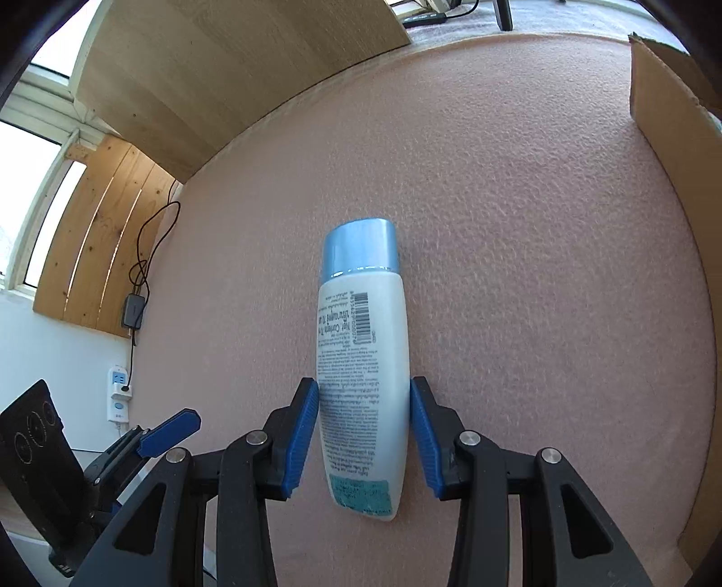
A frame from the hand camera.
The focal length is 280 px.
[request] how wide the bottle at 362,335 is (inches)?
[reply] 1.6
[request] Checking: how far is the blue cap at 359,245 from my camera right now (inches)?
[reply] 4.9
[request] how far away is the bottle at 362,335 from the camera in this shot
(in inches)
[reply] 4.6
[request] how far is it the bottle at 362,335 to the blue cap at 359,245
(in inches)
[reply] 1.6
